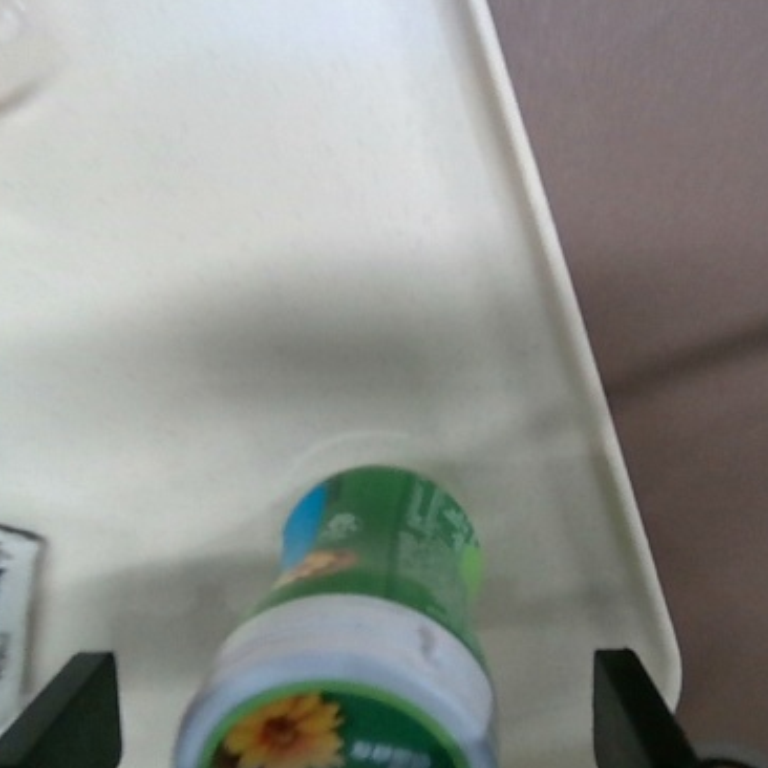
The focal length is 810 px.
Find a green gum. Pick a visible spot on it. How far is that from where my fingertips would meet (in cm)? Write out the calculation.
Where the fingertips would meet: at (363, 659), depth ≈ 15.5 cm
Green gum: at (355, 706), depth ≈ 12.5 cm
Ahead = object depth - fingertip depth = 12.5 - 15.5 = -3.0 cm
Right of the fingertips ≈ 0.1 cm
Down from the fingertips ≈ -0.3 cm
Distance = √(ahead² + right² + down²) = √((-3.0)² + 0.1² + (-0.3)²) = 3.0 cm
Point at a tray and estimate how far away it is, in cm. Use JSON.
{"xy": [364, 192], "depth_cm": 18.4}
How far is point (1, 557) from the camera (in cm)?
19.6
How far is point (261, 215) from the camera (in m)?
0.187
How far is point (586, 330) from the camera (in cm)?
19.2
